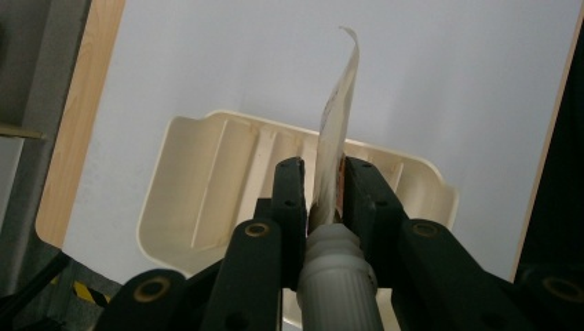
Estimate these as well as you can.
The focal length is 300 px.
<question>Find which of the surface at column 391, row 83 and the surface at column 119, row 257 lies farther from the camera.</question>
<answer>the surface at column 119, row 257</answer>
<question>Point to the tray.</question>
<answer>column 207, row 186</answer>
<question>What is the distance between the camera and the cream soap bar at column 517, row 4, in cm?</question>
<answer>I don't see any cream soap bar in this image.</answer>
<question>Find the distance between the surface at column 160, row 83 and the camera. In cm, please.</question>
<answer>about 37.1 centimetres</answer>
